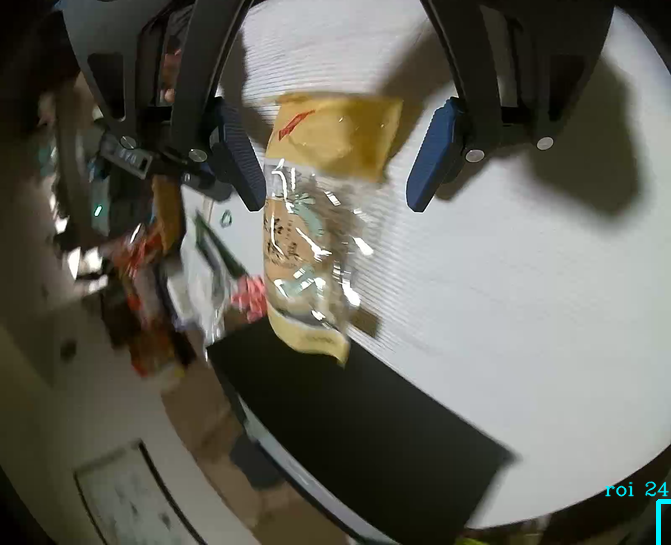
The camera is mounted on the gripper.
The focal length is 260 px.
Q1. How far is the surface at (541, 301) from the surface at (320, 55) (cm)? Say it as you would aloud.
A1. twenty centimetres

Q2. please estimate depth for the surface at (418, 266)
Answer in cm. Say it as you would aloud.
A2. fourteen centimetres

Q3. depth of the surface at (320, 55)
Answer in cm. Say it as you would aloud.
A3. thirteen centimetres

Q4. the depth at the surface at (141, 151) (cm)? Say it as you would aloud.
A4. thirteen centimetres

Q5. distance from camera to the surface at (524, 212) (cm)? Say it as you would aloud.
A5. nine centimetres

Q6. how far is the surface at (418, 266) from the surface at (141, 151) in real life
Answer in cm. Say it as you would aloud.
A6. twenty-one centimetres

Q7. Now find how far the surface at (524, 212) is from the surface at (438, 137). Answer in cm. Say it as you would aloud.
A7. six centimetres

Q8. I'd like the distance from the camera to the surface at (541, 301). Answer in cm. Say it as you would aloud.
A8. ten centimetres

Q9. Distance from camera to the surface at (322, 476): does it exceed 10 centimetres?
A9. yes

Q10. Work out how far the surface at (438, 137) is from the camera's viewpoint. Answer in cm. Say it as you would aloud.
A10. seven centimetres

